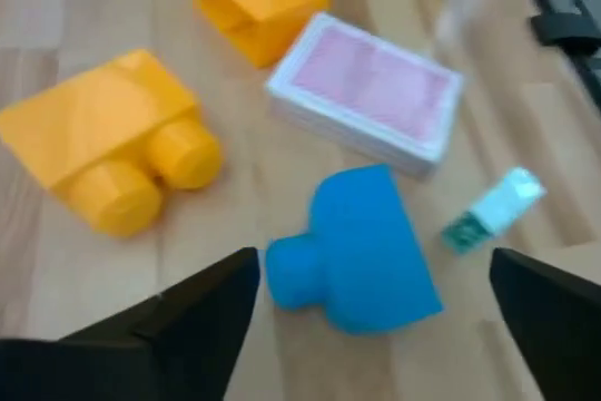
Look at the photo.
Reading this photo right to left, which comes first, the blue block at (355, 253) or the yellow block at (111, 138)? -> The blue block
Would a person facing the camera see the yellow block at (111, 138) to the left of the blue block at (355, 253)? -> No
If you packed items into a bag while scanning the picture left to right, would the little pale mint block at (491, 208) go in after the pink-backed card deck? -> Yes
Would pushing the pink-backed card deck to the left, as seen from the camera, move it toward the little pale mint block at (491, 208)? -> No
